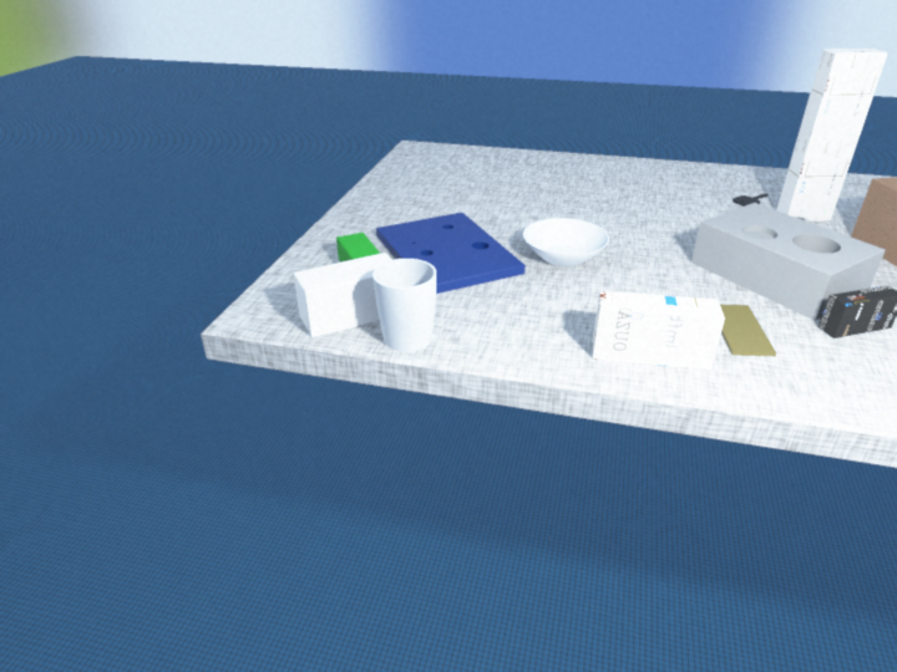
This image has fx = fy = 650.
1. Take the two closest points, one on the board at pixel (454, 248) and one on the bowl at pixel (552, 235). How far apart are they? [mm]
17
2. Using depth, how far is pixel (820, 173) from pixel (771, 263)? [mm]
207
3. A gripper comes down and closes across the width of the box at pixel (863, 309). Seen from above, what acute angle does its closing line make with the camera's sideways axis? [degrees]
75
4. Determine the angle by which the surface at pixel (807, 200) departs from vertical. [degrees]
0
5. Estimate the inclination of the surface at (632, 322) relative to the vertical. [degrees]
0
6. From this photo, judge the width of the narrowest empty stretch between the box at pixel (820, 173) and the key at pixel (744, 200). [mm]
27
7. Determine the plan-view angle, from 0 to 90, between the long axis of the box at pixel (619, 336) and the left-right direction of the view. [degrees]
9
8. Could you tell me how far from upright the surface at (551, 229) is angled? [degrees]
41
